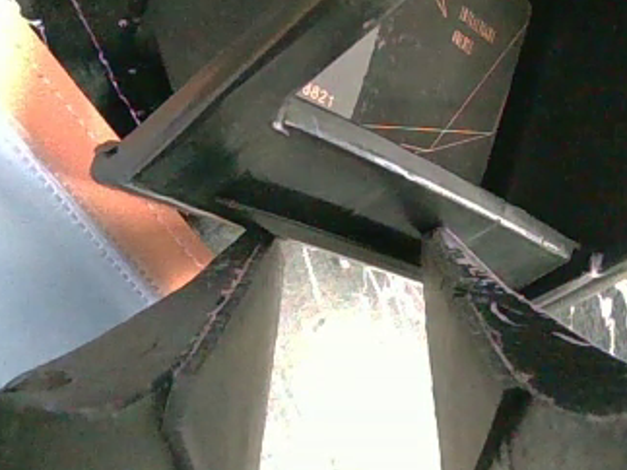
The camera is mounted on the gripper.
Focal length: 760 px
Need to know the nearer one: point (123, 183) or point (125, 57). Point (123, 183)
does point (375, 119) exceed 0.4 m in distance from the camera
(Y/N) N
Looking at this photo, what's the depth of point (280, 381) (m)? 0.179 m
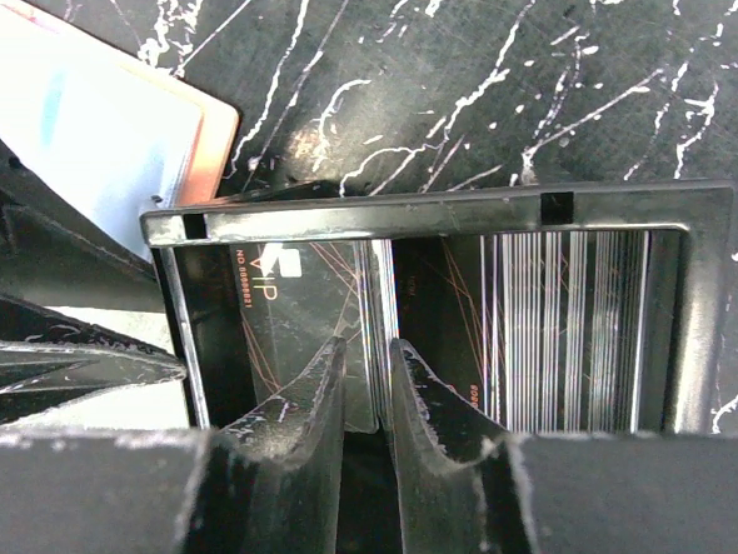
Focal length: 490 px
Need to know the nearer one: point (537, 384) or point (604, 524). Point (604, 524)
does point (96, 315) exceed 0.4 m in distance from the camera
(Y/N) N
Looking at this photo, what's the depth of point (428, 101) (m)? 0.180 m
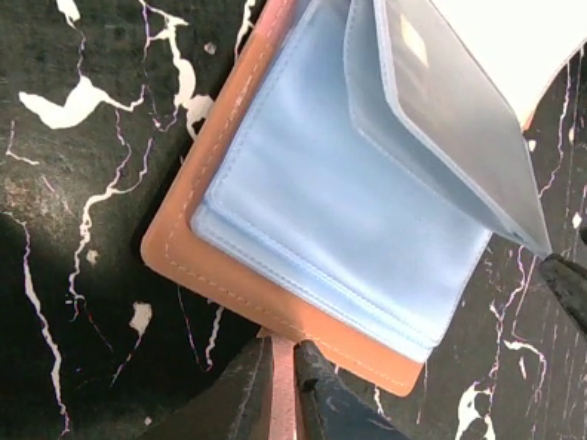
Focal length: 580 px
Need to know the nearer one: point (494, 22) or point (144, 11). Point (144, 11)
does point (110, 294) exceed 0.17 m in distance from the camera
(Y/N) N
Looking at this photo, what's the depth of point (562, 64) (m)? 0.203 m
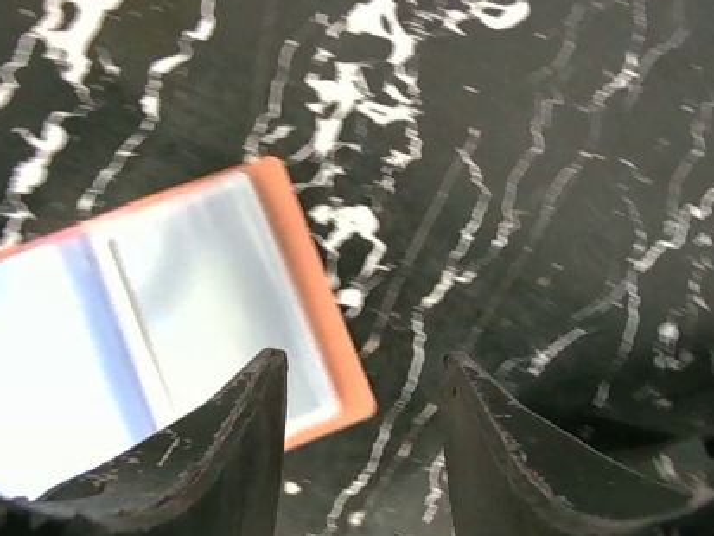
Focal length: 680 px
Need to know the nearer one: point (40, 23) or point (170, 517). Point (170, 517)
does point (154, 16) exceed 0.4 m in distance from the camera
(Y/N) N
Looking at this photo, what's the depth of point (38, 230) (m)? 0.252 m
